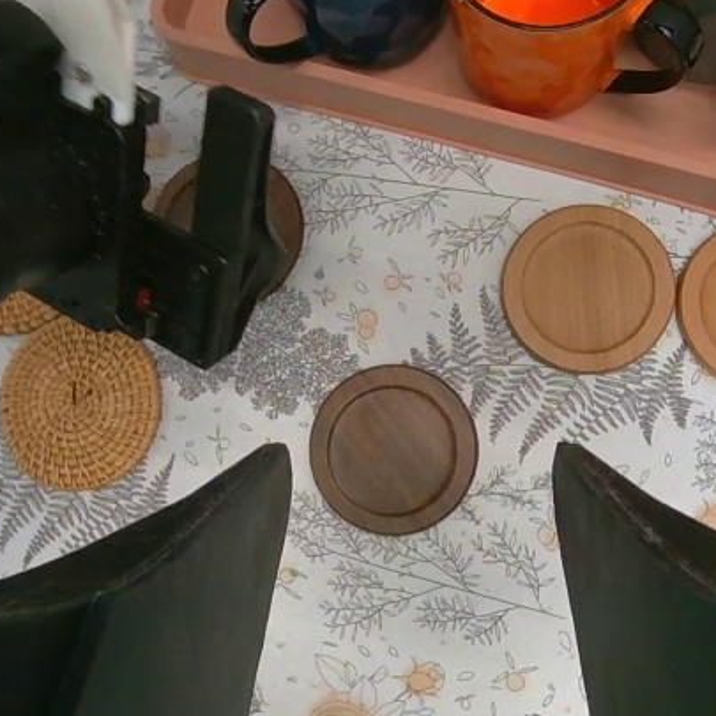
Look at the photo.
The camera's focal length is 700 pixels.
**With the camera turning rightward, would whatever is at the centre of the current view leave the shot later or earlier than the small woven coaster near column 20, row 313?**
later

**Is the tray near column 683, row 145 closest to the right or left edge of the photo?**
right

